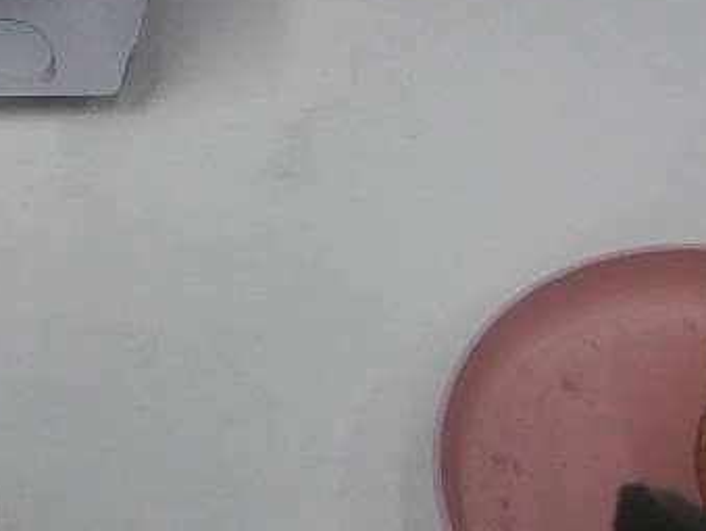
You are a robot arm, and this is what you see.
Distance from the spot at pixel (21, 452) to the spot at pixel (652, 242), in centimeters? 28.3 centimeters.
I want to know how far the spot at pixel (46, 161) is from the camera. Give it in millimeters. 512 millimeters.
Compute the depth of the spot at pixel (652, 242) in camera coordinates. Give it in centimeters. 46.7 centimeters.
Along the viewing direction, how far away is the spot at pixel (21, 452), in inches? 15.8 inches.
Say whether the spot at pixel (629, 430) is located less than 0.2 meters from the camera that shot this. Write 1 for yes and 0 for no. 0
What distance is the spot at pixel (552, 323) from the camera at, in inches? 16.3 inches.
